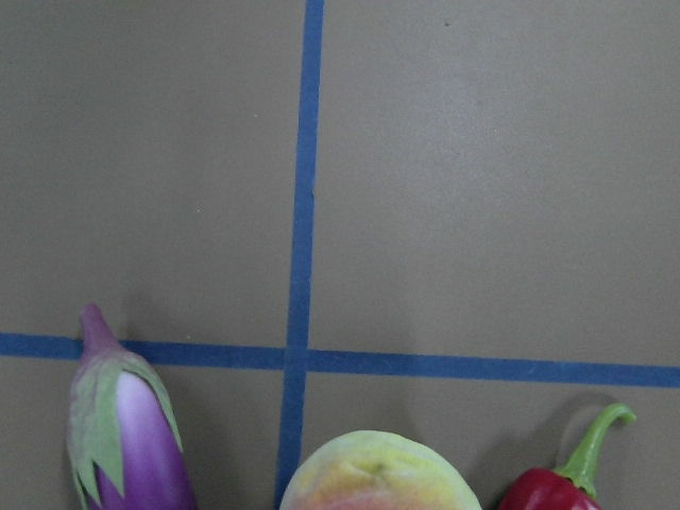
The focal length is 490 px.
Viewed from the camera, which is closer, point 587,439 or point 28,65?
point 587,439

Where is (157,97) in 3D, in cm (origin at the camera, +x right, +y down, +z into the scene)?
(-9.2, -7.9, 24.8)

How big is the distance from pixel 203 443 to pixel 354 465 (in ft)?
0.263

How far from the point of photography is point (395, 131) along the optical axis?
0.824 ft

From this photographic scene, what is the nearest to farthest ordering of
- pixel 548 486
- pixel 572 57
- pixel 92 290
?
pixel 548 486 → pixel 92 290 → pixel 572 57

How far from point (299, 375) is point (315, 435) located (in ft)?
0.086

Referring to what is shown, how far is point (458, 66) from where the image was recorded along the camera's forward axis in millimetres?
265

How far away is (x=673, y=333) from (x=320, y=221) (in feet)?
0.586

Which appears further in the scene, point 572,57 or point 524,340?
point 572,57

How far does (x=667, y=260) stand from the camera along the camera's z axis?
24.5cm

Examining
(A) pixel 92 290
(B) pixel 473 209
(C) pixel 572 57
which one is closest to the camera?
(A) pixel 92 290

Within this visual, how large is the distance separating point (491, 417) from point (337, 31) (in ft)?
0.691

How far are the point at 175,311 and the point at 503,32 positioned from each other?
0.228 meters

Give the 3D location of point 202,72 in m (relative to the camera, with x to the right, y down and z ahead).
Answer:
(-0.071, -0.094, 0.254)

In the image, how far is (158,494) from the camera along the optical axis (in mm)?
173

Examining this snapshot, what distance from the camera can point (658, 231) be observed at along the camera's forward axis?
248 millimetres

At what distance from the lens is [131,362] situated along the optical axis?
0.190 m

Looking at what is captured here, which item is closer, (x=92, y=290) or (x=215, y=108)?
(x=92, y=290)

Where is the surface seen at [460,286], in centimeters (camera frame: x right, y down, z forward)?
(5.7, 1.6, 23.4)

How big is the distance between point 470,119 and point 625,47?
0.106 m

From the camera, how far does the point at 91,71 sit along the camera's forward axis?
25.0cm

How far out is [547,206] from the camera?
24.7 cm

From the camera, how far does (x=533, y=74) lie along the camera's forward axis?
0.267 m
